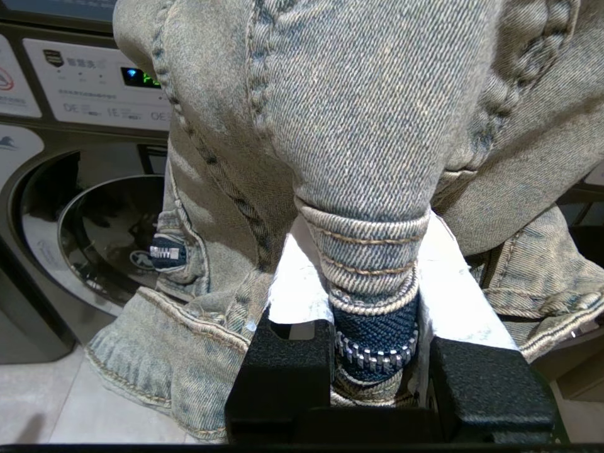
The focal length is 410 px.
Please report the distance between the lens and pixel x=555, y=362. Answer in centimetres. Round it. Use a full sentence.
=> Relative to the camera, pixel x=555, y=362 sits at a depth of 104 centimeters.
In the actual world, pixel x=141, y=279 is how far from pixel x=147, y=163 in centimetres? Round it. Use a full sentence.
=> From pixel x=141, y=279 to pixel x=147, y=163 it is 32 centimeters.
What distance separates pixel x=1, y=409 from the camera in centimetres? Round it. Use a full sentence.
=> Pixel x=1, y=409 sits 110 centimeters from the camera.
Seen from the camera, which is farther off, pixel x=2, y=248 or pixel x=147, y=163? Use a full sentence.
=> Of pixel x=2, y=248 and pixel x=147, y=163, the one with the larger depth is pixel x=2, y=248.
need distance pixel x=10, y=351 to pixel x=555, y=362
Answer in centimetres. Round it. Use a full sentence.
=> Measured in 3D, the distance from pixel x=10, y=351 to pixel x=555, y=362 is 144 centimeters.
